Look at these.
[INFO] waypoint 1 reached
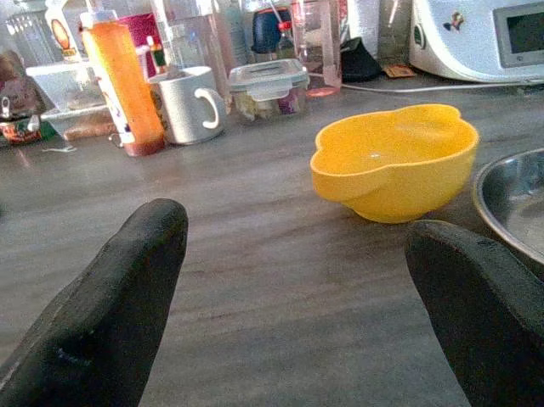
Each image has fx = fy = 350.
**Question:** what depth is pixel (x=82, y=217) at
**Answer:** About 32.6 cm

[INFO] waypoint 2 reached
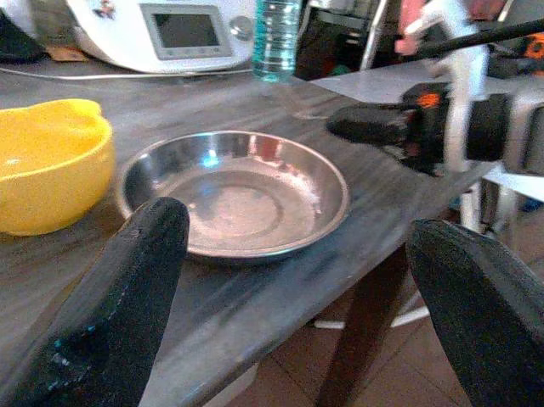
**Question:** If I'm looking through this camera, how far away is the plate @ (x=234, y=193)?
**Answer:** About 27.9 cm

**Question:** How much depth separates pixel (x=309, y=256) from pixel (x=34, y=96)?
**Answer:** About 19.2 cm

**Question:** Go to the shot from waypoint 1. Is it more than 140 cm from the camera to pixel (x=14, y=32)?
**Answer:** No

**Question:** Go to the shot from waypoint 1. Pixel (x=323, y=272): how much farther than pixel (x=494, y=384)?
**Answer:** About 14.7 cm

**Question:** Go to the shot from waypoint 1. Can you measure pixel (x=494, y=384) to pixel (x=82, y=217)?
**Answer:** About 34.4 cm

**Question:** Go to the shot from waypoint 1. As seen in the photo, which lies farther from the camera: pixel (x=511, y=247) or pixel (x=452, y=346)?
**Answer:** Pixel (x=511, y=247)

